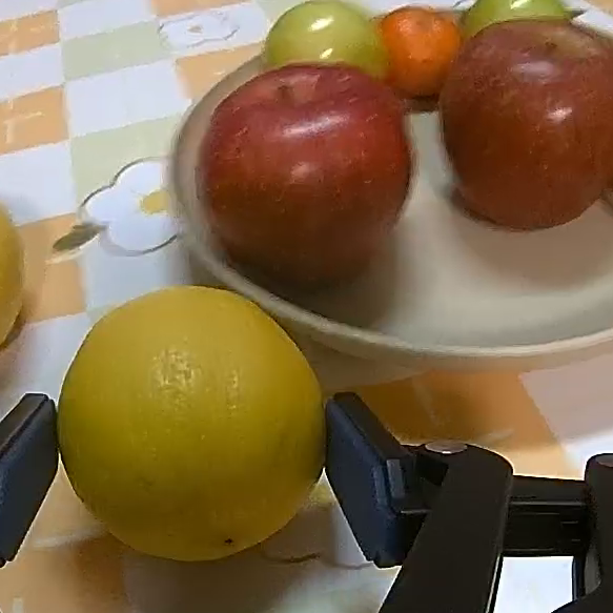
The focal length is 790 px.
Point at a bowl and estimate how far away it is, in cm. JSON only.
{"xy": [457, 288], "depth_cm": 22.1}
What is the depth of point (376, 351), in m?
0.183
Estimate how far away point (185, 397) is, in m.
0.126
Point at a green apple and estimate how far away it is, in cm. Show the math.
Location: (318, 32)
Edge pixels: (271, 28), (382, 41)
Size in the image = sqrt((382 - 271)^2 + (41 - 28)^2) = 112 px
Physical size: about 4.1 cm
Distance = focal length * physical size / size in the image = 790 * 4.1 / 112 = 28.9 cm
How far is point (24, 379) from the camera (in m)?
0.229
